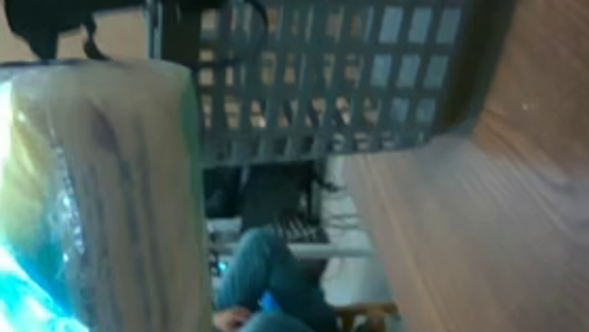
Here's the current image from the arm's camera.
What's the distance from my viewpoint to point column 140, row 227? I'd say 7.9 cm.
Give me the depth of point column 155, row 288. Around 8.1 cm.
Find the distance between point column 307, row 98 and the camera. Close to 56.6 cm.
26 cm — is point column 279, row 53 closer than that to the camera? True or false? false
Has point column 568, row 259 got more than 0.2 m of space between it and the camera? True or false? true
